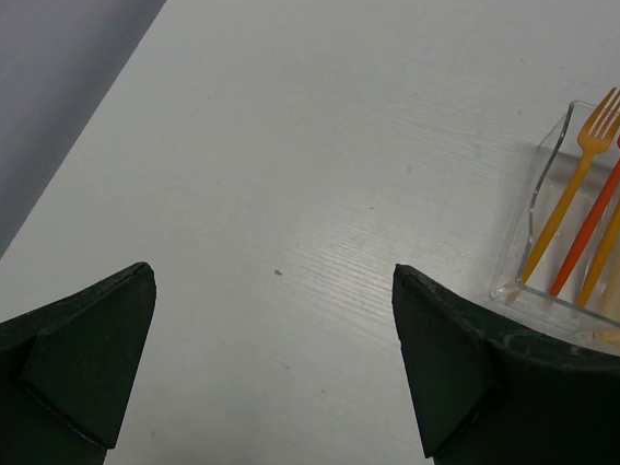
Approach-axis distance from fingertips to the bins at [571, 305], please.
approx. 6.3 centimeters
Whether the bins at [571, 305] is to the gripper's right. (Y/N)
Y
